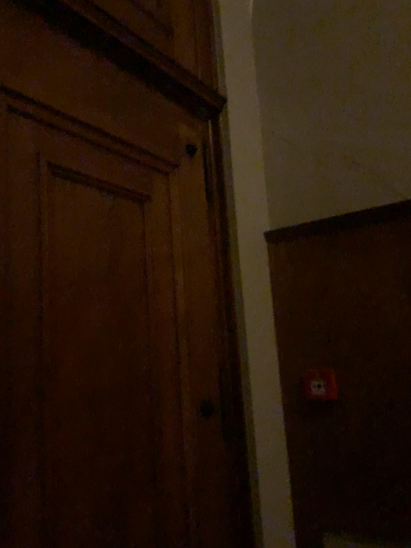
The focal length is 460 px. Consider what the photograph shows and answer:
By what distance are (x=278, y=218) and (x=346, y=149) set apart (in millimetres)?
463

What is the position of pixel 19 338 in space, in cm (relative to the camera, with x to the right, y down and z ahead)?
(-49, 19, 121)

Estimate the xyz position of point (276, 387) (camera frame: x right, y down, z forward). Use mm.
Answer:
(343, 572, 2193)

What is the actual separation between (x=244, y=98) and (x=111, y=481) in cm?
189

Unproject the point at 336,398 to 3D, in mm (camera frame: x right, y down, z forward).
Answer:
(593, 586, 2062)

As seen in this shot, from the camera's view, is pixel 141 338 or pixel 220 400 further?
pixel 220 400

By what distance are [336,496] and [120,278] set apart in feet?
4.55

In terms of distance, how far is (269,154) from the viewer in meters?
2.41

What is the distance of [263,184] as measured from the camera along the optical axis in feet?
7.82

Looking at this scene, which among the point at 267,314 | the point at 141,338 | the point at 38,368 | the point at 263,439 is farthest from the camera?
the point at 267,314

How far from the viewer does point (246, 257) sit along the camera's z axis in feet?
6.98

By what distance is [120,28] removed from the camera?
5.50 ft

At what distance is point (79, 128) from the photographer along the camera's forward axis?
58.2 inches

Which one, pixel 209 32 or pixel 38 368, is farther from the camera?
pixel 209 32

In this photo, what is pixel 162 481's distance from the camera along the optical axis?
158cm

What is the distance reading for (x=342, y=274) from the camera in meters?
2.11

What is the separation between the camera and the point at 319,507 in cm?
206

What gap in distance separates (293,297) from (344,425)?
623 mm

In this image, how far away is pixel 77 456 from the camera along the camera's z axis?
1317mm

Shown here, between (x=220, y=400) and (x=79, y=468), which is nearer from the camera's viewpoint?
(x=79, y=468)

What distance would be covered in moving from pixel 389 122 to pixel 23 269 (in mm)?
1711

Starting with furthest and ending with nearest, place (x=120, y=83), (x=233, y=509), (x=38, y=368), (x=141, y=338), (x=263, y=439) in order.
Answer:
(x=263, y=439)
(x=233, y=509)
(x=120, y=83)
(x=141, y=338)
(x=38, y=368)

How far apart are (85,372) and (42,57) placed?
975mm
